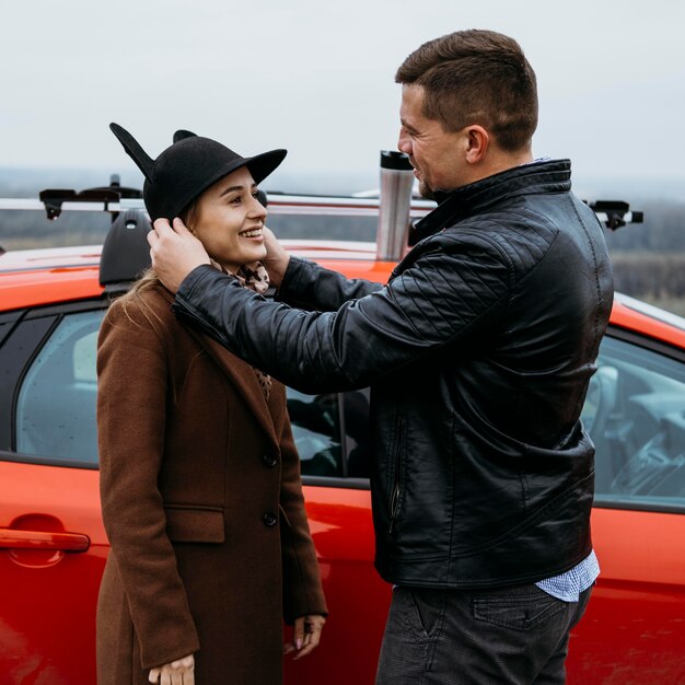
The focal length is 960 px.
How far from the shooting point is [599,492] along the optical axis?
8.12 feet

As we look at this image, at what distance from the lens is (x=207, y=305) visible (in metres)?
1.74

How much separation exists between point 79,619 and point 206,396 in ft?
2.54

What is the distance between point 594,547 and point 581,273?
909 mm

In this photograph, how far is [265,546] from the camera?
1962 millimetres

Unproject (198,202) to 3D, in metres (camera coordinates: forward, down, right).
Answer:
(1.90, -0.27, -0.28)

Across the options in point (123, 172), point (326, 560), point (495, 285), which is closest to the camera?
point (495, 285)

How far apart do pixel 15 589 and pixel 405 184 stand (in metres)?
1.35

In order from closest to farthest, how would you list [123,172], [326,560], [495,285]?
[495,285] < [326,560] < [123,172]

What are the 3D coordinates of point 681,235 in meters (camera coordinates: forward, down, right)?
(21.84, -2.42, 7.67)

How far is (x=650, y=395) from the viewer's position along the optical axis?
254 centimetres

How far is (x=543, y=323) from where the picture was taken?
164cm

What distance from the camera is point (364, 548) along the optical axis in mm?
2291

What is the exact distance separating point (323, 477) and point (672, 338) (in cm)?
95

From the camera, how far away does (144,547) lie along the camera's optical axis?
1.75m

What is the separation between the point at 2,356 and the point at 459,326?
1.28 m

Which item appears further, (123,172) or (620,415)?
(123,172)

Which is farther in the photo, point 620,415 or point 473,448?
point 620,415

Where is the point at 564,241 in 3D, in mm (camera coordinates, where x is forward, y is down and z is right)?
(1668, -175, 383)

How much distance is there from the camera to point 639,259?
1862 cm

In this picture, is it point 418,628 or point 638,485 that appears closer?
point 418,628

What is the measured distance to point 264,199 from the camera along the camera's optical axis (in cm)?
244

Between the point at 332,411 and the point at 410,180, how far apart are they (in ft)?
2.04
